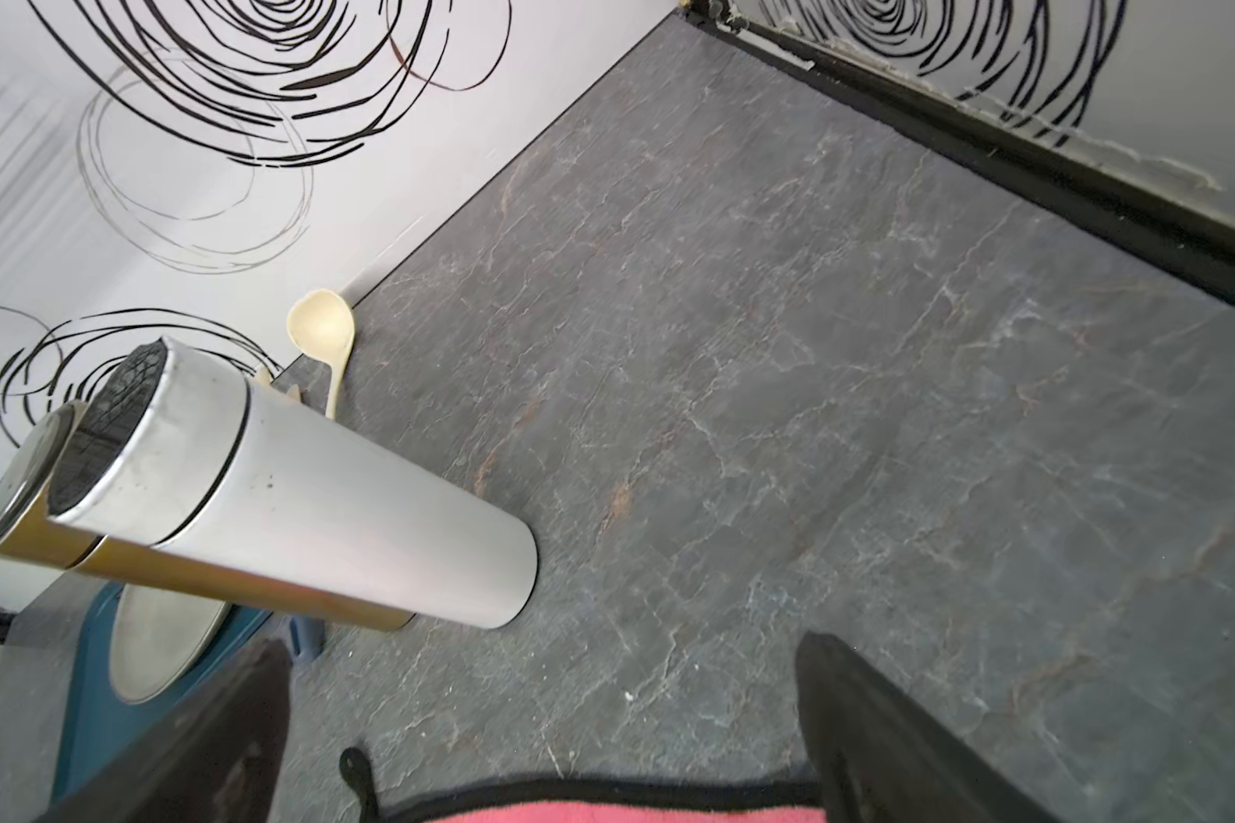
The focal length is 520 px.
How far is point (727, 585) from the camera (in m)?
0.257
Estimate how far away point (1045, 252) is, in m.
0.245
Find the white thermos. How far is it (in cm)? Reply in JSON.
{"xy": [337, 521], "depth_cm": 20.8}
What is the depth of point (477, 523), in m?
0.284
